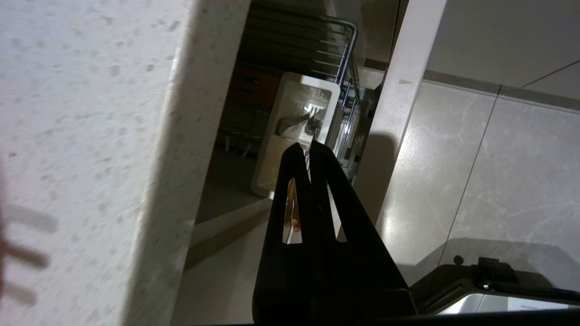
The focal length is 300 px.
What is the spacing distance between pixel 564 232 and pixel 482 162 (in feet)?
0.89

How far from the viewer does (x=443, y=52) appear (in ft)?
2.03

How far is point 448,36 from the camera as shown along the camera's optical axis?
545mm

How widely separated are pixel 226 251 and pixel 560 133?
0.92 metres

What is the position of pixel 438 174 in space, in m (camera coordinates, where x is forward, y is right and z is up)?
(0.869, 0.446, -0.019)

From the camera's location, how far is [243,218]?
1.138ft

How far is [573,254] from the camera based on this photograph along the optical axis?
775 mm

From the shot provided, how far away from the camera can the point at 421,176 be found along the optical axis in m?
0.89

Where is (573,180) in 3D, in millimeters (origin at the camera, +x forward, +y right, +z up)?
(763, 749, -32)

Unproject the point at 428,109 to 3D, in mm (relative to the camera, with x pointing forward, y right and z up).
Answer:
(860, 412, 171)

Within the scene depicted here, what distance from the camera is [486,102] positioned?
80.9 cm

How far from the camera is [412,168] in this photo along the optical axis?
89.5cm

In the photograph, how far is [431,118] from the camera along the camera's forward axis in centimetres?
85.8

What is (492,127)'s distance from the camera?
813 millimetres
